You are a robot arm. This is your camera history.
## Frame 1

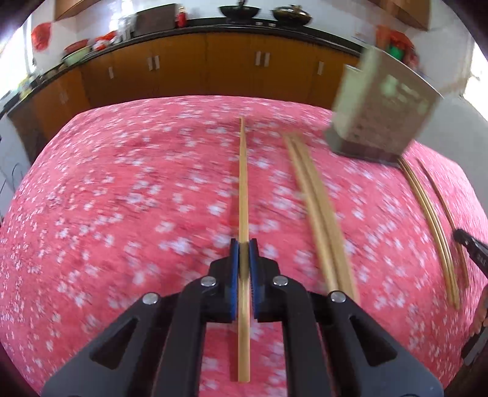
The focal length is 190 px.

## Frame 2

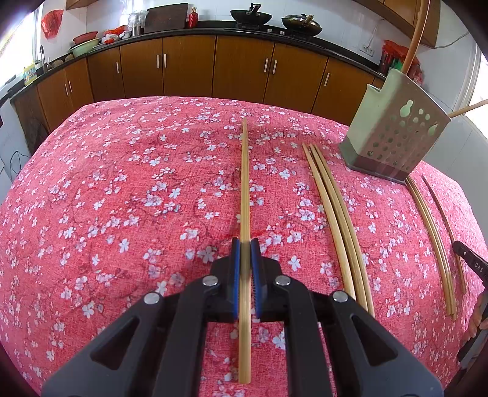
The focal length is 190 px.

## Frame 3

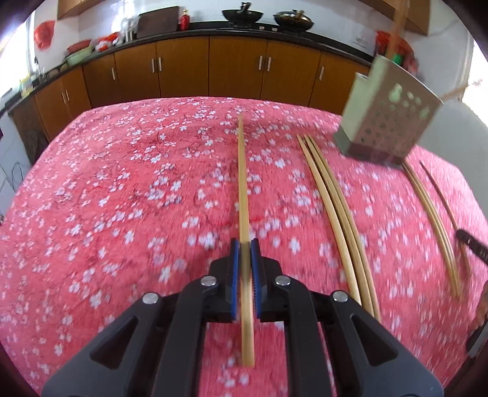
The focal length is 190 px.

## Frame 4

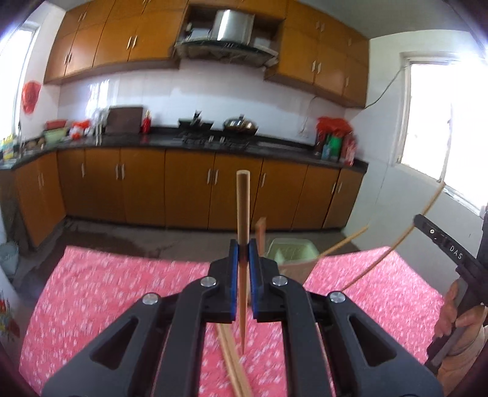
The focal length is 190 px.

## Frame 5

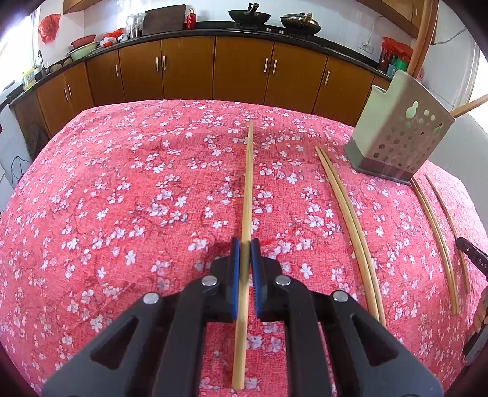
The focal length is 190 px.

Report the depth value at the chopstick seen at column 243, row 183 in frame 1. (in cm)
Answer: 15.9 centimeters
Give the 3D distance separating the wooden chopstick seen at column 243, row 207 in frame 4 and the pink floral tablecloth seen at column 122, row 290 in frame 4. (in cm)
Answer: 40.7 centimeters
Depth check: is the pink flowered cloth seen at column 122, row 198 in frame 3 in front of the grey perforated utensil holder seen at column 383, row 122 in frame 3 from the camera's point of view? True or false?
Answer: True
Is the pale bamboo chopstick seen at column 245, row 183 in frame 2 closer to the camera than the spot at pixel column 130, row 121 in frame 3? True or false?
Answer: True
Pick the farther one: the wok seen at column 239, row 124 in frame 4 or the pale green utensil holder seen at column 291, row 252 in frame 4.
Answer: The wok
